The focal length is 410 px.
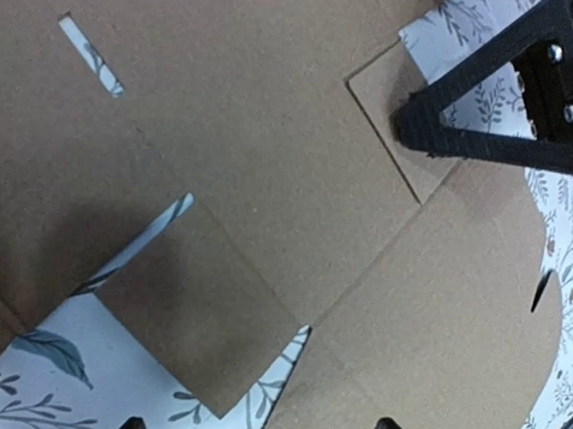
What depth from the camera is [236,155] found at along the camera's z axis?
0.404ft

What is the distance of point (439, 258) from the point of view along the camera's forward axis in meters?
0.165

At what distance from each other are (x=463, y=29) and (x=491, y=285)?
0.416 feet

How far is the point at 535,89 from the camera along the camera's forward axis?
13.9cm

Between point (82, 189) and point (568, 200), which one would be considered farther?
point (568, 200)

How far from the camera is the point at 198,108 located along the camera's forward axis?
11.8cm

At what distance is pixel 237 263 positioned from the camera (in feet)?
0.405

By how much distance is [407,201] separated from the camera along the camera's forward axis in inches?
6.14

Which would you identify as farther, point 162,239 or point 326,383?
point 326,383

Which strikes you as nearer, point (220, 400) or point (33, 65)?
point (33, 65)

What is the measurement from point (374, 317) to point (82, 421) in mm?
108

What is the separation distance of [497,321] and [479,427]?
2.40 inches

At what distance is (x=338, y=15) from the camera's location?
0.142 meters

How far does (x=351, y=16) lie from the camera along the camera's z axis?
14.4 centimetres

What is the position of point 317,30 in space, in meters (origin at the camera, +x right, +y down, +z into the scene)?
(0.012, -0.066, 0.137)

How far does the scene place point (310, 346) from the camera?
136 millimetres

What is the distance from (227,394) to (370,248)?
0.072 metres

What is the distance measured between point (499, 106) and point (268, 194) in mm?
140

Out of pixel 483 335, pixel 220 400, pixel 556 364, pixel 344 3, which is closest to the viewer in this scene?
pixel 220 400

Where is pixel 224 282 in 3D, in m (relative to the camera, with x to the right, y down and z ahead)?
(-0.019, 0.021, 0.121)

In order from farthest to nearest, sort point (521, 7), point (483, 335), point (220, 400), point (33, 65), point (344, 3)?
point (521, 7) > point (483, 335) > point (344, 3) > point (220, 400) > point (33, 65)

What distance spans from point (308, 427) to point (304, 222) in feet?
0.246

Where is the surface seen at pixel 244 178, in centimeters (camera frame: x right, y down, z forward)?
(-1.3, -1.1, 12.5)
